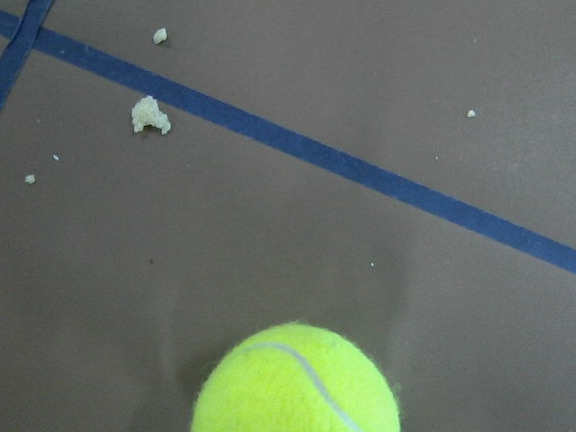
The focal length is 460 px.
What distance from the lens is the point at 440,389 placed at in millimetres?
191

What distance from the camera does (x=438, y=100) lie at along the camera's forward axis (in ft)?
0.66

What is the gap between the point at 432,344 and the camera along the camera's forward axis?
192 millimetres

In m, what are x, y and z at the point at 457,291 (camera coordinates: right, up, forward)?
(0.071, -0.032, 0.194)

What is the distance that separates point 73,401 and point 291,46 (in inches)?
6.76

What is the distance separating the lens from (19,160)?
0.627 feet

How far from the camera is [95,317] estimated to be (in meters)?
0.19

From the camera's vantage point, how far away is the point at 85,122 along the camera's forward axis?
0.635 ft

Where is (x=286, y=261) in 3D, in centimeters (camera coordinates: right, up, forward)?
(-0.1, -1.9, 19.2)

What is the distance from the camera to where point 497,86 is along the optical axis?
202 millimetres

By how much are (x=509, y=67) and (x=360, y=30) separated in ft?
0.22

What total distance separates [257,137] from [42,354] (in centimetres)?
12.4

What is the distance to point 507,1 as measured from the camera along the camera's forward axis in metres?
0.20

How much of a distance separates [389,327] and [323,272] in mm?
35

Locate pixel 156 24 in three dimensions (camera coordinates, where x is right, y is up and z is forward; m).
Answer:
(-0.056, 0.082, 0.198)

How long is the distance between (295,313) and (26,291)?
4.30 inches

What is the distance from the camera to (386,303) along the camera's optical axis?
7.57 inches

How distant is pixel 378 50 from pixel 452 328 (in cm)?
12.3
